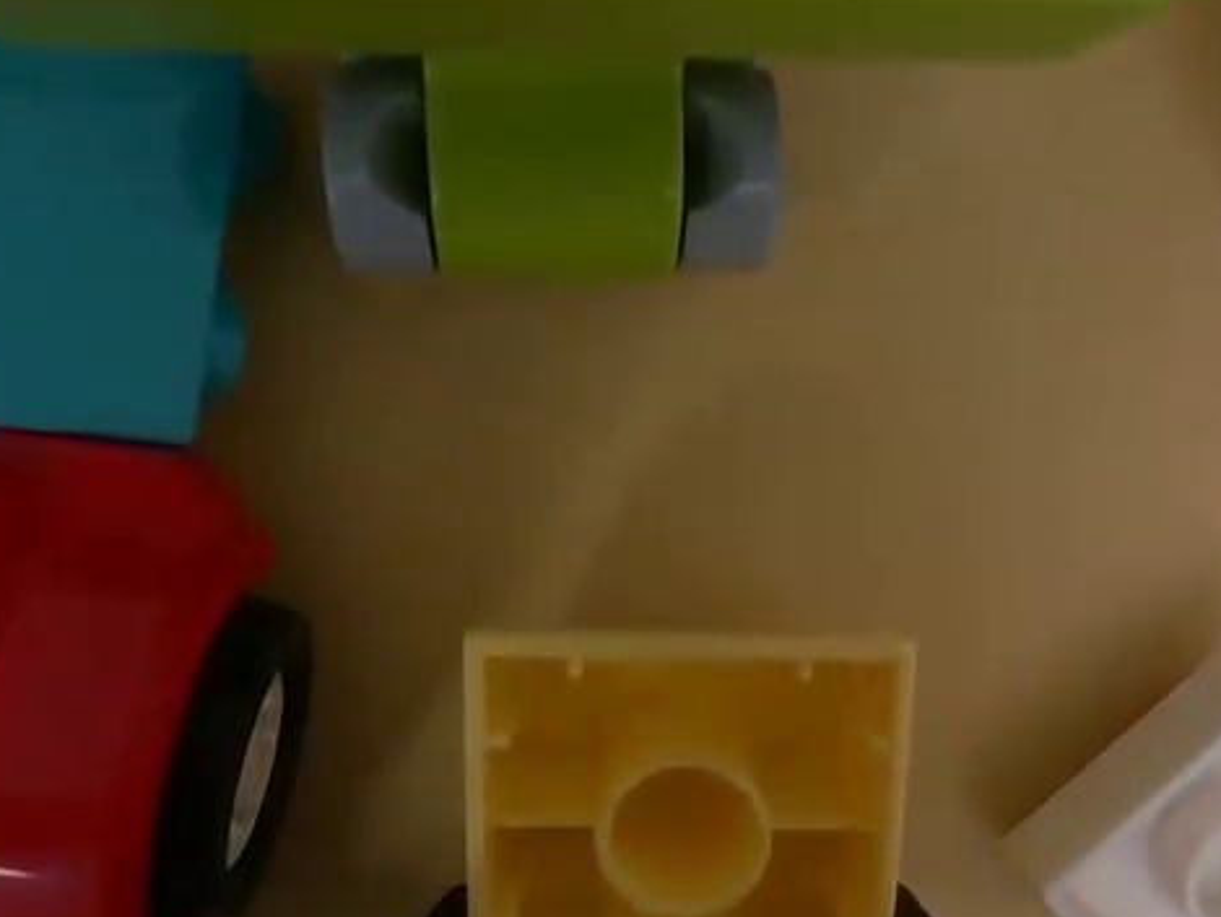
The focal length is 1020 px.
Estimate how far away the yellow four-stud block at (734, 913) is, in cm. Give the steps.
Actual size ≈ 3.1 cm
Opposite edges: (474, 913), (892, 913)
Size in the image = 892 - 474 = 418 px
Depth = focal length × actual size / size in the image = 1020 × 3.1 / 418 = 7.6 cm
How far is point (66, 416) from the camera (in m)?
0.069
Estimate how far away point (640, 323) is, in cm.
9.1
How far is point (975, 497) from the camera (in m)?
0.097
